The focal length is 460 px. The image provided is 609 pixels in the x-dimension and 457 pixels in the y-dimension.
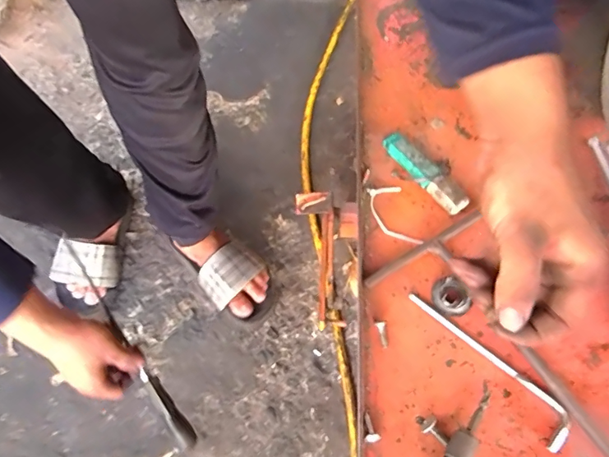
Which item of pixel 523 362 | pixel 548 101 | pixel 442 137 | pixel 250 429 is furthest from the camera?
pixel 250 429

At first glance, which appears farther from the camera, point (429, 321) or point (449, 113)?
point (449, 113)

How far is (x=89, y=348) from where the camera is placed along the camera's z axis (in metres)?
0.490

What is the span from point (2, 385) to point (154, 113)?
1.731 ft

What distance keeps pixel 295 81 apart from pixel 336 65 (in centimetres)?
10.8

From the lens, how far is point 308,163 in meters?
0.964

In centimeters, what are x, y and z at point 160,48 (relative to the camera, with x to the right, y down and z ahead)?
(-16.4, -20.6, 52.3)

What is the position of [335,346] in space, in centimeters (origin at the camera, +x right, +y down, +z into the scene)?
(5.3, 20.1, 78.4)

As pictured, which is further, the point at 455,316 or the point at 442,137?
the point at 442,137

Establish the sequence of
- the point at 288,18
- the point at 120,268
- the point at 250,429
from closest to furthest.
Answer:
the point at 250,429 → the point at 120,268 → the point at 288,18

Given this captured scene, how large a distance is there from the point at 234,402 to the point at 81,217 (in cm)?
38.2

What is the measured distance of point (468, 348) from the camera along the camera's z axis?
375 millimetres

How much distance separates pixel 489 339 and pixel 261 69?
2.954 ft

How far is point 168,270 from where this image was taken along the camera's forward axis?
85.4 cm

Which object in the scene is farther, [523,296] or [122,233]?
[122,233]

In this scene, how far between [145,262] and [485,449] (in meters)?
0.682

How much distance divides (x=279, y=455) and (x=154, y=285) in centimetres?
36.6

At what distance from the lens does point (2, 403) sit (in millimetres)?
737

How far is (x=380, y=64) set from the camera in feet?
1.744

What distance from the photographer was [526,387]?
36.0 centimetres

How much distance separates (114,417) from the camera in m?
0.723

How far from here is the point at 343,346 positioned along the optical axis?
30.77 inches

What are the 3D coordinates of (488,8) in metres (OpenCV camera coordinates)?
(0.108, -0.128, 0.268)
